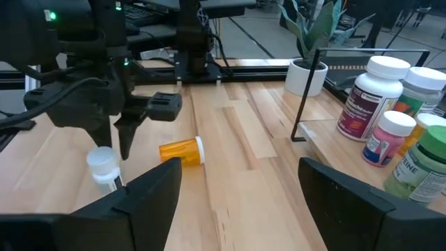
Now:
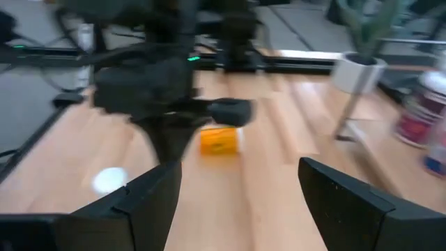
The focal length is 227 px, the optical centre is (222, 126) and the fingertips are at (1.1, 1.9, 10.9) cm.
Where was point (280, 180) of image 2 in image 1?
[242, 186]
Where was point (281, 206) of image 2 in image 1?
[245, 212]
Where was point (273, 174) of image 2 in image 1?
[236, 181]
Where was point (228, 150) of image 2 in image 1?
[190, 163]
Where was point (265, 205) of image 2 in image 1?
[229, 213]
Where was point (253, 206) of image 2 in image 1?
[217, 215]
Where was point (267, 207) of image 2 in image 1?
[232, 214]
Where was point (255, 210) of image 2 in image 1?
[219, 219]
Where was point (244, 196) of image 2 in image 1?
[209, 207]
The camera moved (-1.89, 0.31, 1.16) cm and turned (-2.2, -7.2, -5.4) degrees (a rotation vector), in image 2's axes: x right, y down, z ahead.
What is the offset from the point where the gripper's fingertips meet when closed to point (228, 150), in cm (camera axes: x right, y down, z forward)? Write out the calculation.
Match in image 1: (190, 163)
Lens distortion: small
Corrected for the turn = (190, 163) rotated by (2.2, 7.2, 5.4) degrees = (216, 152)
Shift in x = 216 - 228 = -12 px
Pixels from centre = 216 - 222 = -6 px
Depth = (focal length * move right - pixels from centre * move ahead) / shift = (227 * (-1.89) - (-6) * 1.16) / (-12) = (-429.03 - (-6.96)) / (-12) = -422.07 / (-12) = 35.2 cm
Right of the camera = (x - centre x) * depth / focal length = (228 - 222) * 35.2 / 227 = 0.9 cm
Down from the camera = (y - centre y) * depth / focal length = (150 - 126) * 35.2 / 227 = 3.7 cm
From the fingertips = (right, down, depth) - fingertips = (0.9, 3.7, 35.2) - (1.1, 1.9, 10.9) = (-0.2, 1.8, 24.3) cm
Between the fingers? no
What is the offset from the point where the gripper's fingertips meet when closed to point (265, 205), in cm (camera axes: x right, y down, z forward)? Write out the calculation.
Match in image 1: (229, 213)
Lens distortion: small
Corrected for the turn = (229, 213) rotated by (2.2, 7.2, 5.4) degrees = (250, 206)
Shift in x = 250 - 265 = -15 px
Pixels from centre = 250 - 222 = 28 px
Depth = (focal length * move right - pixels from centre * move ahead) / shift = (227 * (-1.89) - 28 * 1.16) / (-15) = (-429.03 - 32.48) / (-15) = -461.51 / (-15) = 30.8 cm
Right of the camera = (x - centre x) * depth / focal length = (265 - 222) * 30.8 / 227 = 5.8 cm
Down from the camera = (y - centre y) * depth / focal length = (205 - 126) * 30.8 / 227 = 10.7 cm
From the fingertips = (right, down, depth) - fingertips = (5.8, 10.7, 30.8) - (1.1, 1.9, 10.9) = (4.7, 8.8, 19.9) cm
Between the fingers? no
